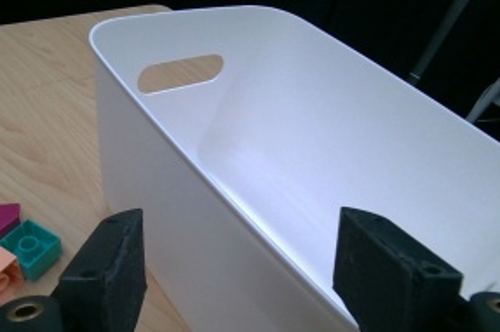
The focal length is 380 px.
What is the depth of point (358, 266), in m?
0.087
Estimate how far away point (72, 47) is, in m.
0.495
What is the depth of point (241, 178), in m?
0.352
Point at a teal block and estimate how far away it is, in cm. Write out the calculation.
Position in the image: (30, 240)
Edge pixels: (19, 227), (49, 267)
Apparent size = sqrt((49 - 19)^2 + (267 - 227)^2) = 50 px
True size: about 3.7 cm
Distance from the camera = focal length * true size / apparent size = 380 * 3.7 / 50 = 28.1 cm
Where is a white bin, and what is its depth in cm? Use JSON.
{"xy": [241, 152], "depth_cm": 35.0}
